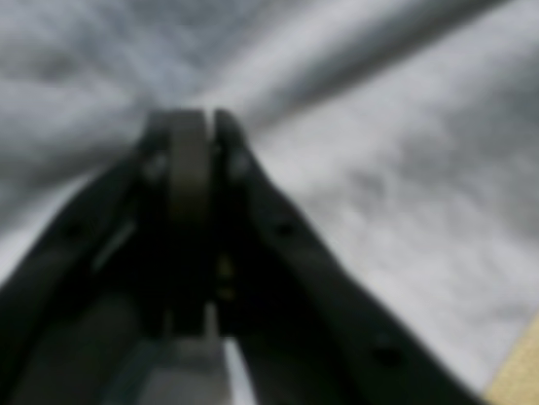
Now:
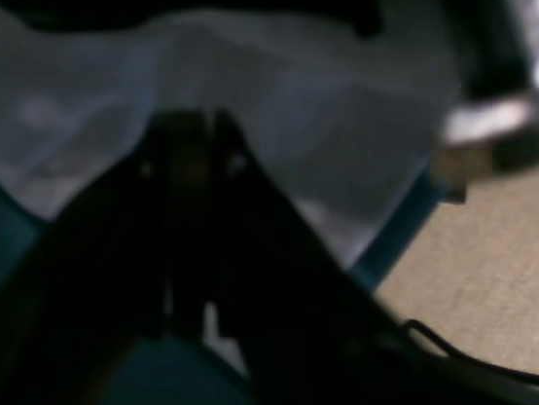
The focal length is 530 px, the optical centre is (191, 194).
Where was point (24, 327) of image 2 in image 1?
on the gripper
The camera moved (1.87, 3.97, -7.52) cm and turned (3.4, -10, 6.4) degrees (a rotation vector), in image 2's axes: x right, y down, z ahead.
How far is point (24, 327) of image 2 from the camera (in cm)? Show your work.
Match in image 1: it moves with the camera, so can't triangulate
Estimated depth: about 6.4 cm
